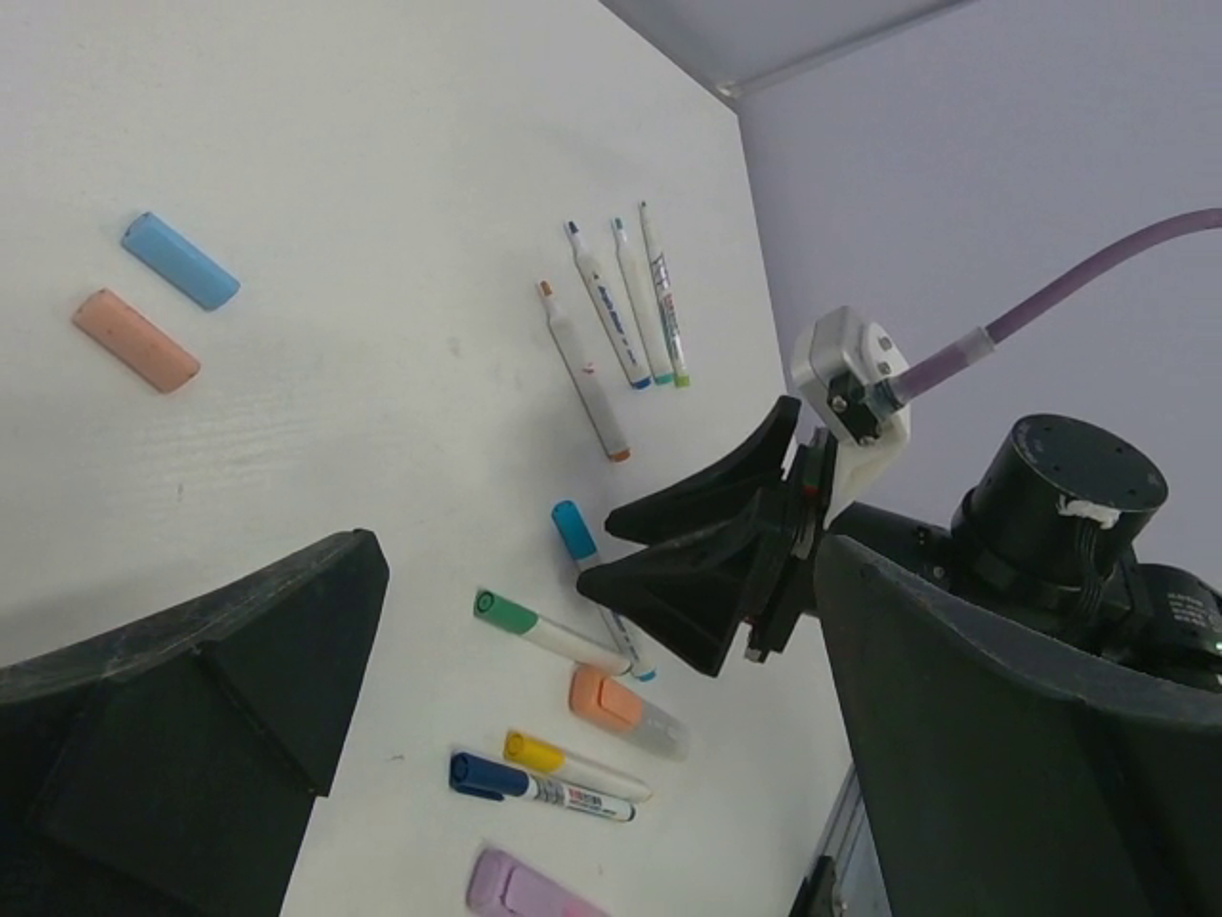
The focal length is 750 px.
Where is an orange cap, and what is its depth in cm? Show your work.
Location: (600, 698)
Endpoints: (594, 723), (614, 682)
Span in the image = sqrt((614 - 594)**2 + (723 - 682)**2) = 46 px
Actual span ~ 2.2 cm
Distance from the camera = focal length * actual span / span in the image = 750 * 2.2 / 46 = 35.9 cm
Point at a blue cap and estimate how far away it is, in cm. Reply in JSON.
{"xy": [482, 778], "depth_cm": 29.6}
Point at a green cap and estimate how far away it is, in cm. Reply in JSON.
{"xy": [493, 610], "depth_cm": 31.9}
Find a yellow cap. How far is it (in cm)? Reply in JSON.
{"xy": [531, 753], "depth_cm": 32.6}
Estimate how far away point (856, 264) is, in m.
0.783
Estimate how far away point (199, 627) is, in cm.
9.3
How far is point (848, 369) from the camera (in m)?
0.265
